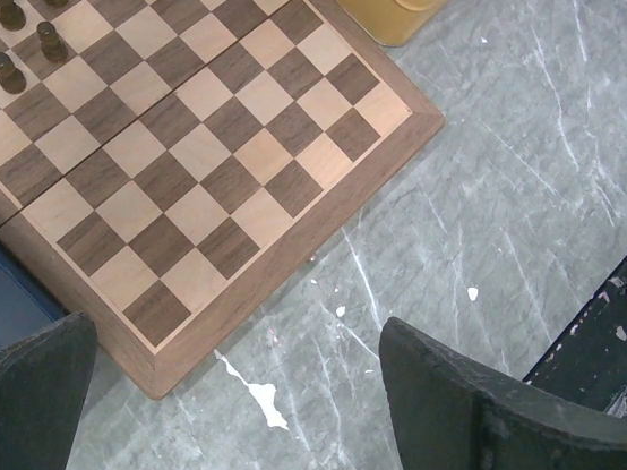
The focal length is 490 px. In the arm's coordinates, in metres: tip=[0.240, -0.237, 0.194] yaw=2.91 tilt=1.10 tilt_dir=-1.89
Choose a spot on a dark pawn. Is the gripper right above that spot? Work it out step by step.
Dark pawn: pixel (11, 78)
Where the gripper would land: (201, 345)
Gap right in the image ≈ -0.124 m
Gap up in the image ≈ 0.159 m
Image right, in the arm's axes = (cos(yaw), sin(yaw)) = (cos(2.91), sin(2.91)) = (-0.973, 0.230)
Image up, in the arm's axes = (-sin(yaw), cos(yaw)) = (-0.230, -0.973)
Move = gap right * image right + gap up * image up = -0.124 * (-0.973, 0.230) + 0.159 * (-0.230, -0.973) = (0.084, -0.183) m
Target = tip + move = (0.240, -0.237) + (0.084, -0.183) = (0.324, -0.420) m
Length of the move = sqrt(0.084^2 + (-0.183)^2) = 0.201 m
Lined up (within 0.02 m)? 0.201 >= 0.02, so no
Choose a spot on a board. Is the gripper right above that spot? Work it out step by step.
Board: pixel (185, 152)
Where the gripper would land: (201, 345)
Gap right in the image ≈ -0.016 m
Gap up in the image ≈ 0.126 m
Image right, in the arm's axes = (cos(yaw), sin(yaw)) = (cos(2.91), sin(2.91)) = (-0.973, 0.230)
Image up, in the arm's axes = (-sin(yaw), cos(yaw)) = (-0.230, -0.973)
Move = gap right * image right + gap up * image up = -0.016 * (-0.973, 0.230) + 0.126 * (-0.230, -0.973) = (-0.013, -0.126) m
Target = tip + move = (0.240, -0.237) + (-0.013, -0.126) = (0.227, -0.363) m
Length of the move = sqrt((-0.013)^2 + (-0.126)^2) = 0.127 m
Lined up (within 0.02 m)? 0.127 >= 0.02, so no
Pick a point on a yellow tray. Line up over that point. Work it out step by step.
Yellow tray: pixel (392, 13)
Where the gripper would land: (201, 345)
Gap right in the image ≈ 0.132 m
Gap up in the image ≈ 0.247 m
Image right, in the arm's axes = (cos(yaw), sin(yaw)) = (cos(2.91), sin(2.91)) = (-0.973, 0.230)
Image up, in the arm's axes = (-sin(yaw), cos(yaw)) = (-0.230, -0.973)
Move = gap right * image right + gap up * image up = 0.132 * (-0.973, 0.230) + 0.247 * (-0.230, -0.973) = (-0.185, -0.210) m
Target = tip + move = (0.240, -0.237) + (-0.185, -0.210) = (0.055, -0.447) m
Length of the move = sqrt((-0.185)^2 + (-0.210)^2) = 0.280 m
Already lined up (within 0.02 m)? 0.280 >= 0.02, so no
